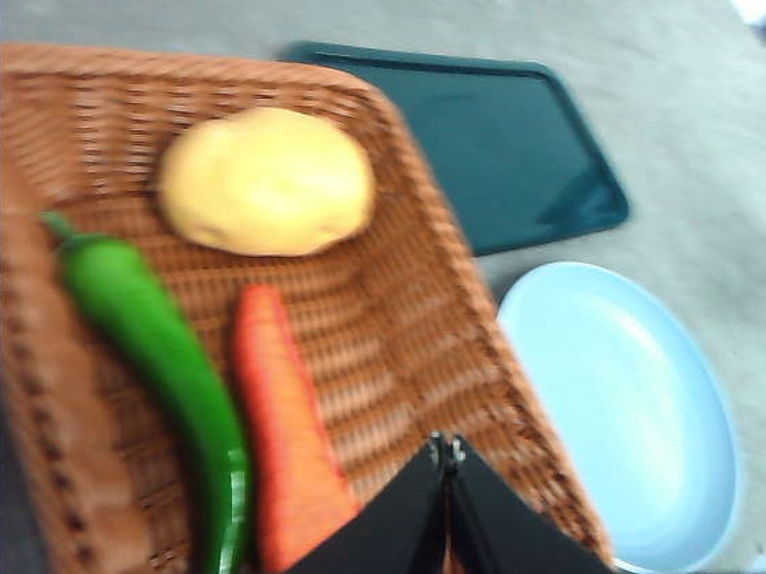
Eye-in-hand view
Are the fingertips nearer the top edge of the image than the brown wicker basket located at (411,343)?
No.
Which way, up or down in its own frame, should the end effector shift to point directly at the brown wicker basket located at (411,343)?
Shift down.
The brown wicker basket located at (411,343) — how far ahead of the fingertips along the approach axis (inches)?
8 inches along the approach axis.
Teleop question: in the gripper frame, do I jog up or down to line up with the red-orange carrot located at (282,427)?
Move the gripper down.
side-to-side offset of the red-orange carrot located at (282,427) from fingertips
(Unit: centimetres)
Just about 7 centimetres left.
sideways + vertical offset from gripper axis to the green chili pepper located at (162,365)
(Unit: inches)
Shift 4 inches left and 1 inch down.
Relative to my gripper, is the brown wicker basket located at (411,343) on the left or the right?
Hmm, left.
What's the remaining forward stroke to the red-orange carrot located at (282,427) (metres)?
Close to 0.11 metres.
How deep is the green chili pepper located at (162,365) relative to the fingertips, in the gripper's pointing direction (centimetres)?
The green chili pepper located at (162,365): 11 centimetres.
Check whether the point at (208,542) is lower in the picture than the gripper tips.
Yes.
